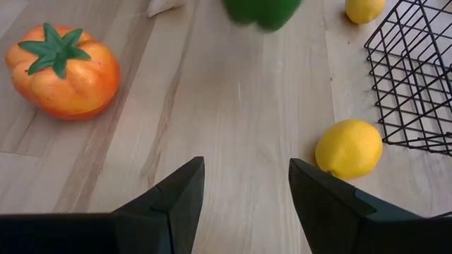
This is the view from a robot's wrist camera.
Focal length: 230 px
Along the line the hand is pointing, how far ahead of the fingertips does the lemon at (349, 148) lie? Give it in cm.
9.0 cm

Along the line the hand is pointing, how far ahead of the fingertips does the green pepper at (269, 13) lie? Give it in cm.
11.2 cm

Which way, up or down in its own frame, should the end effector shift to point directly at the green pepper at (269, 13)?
up

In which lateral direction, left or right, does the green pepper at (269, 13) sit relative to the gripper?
right

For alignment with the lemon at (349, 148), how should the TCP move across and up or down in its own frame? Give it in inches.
right: 3.9 in, then down: 1.3 in

